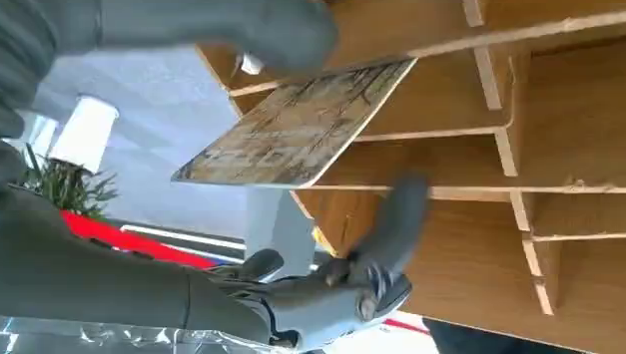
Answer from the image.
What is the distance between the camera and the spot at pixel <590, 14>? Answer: 9.3 cm
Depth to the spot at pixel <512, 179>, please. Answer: 13.4 cm
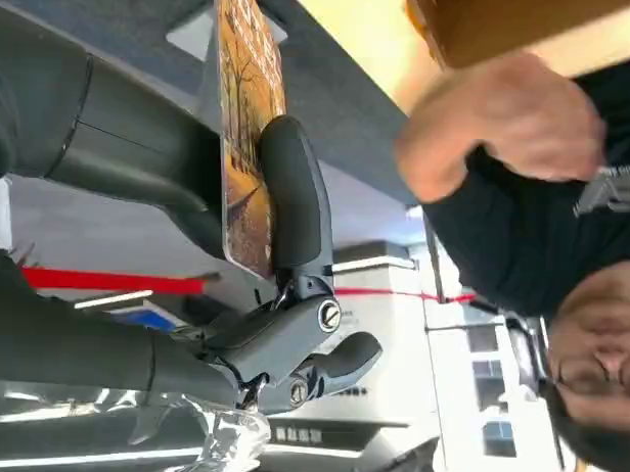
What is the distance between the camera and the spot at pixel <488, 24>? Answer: 25.6 cm
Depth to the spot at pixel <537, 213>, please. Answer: 75.5 cm
